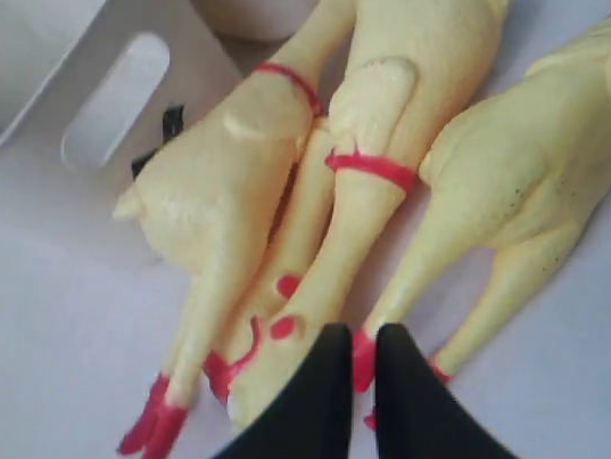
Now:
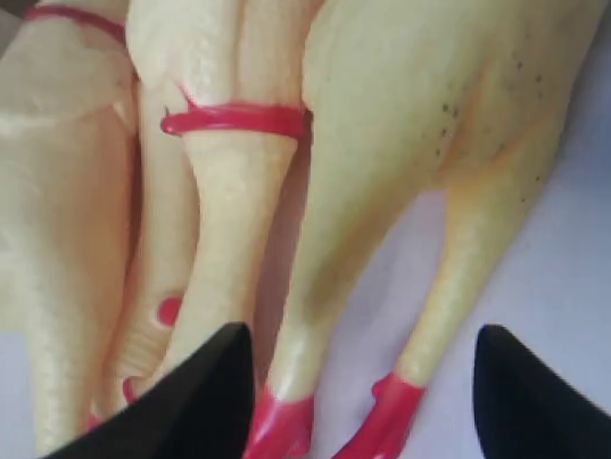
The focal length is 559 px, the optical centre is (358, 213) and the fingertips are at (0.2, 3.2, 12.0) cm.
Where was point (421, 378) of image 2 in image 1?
[448, 369]
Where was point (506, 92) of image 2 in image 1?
[554, 194]
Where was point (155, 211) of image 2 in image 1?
[295, 216]
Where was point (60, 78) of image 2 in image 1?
[276, 112]
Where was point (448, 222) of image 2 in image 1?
[493, 271]
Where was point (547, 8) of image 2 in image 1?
[587, 155]
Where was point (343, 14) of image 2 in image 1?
[473, 122]
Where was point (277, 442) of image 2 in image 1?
[363, 366]
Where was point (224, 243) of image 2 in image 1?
[343, 245]
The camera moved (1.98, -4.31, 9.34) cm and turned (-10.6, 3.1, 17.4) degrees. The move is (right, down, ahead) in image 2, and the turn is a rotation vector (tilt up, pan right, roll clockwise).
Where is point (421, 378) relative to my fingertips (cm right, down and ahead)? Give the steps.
Match in image 1: (448, 369)
Lens distortion: small
Without the rotation = (448, 369) rotated by (10.6, -3.1, -17.4) degrees = (441, 235)
Parallax in y = 235 − 378 = -143 px
Pixels from centre = 235 − 213 = 22 px
Depth = (focal length × move down − pixels from centre × move ahead) ÷ parallax = (559 × (-4.31) − 22 × 9.34) ÷ (-143) = (-2409.29 − 205.48) ÷ (-143) = -2614.77 ÷ (-143) = 18.3 cm
Right of the camera = (x − centre x) × depth ÷ focal length = (421 − 358) × 18.3 ÷ 559 = 2.1 cm
Down from the camera = (y − centre y) × depth ÷ focal length = (378 − 213) × 18.3 ÷ 559 = 5.4 cm
Offset = (right, down, depth) − fingertips = (2.1, 5.4, 18.3) − (0.2, 3.2, 12.0) = (1.9, 2.2, 6.3) cm
Would the fingertips close on that exact spot? no
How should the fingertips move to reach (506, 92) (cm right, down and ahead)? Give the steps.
Match in image 1: (554, 194)
Lens distortion: small
Without the rotation = (554, 194) rotated by (10.6, -3.1, -17.4) degrees = (496, 36)
Parallax in y = 36 − 92 = -56 px
Pixels from centre = 36 − 213 = -177 px
Depth = (focal length × move down − pixels from centre × move ahead) ÷ parallax = (559 × (-4.31) − (-177) × 9.34) ÷ (-56) = (-2409.29 − (-1653.18)) ÷ (-56) = -756.11 ÷ (-56) = 13.5 cm
Right of the camera = (x − centre x) × depth ÷ focal length = (506 − 358) × 13.5 ÷ 559 = 3.6 cm
Down from the camera = (y − centre y) × depth ÷ focal length = (92 − 213) × 13.5 ÷ 559 = -2.9 cm
Offset = (right, down, depth) − fingertips = (3.6, -2.9, 13.5) − (0.2, 3.2, 12.0) = (3.4, -6.1, 1.5) cm
Would the fingertips close on that exact spot? no
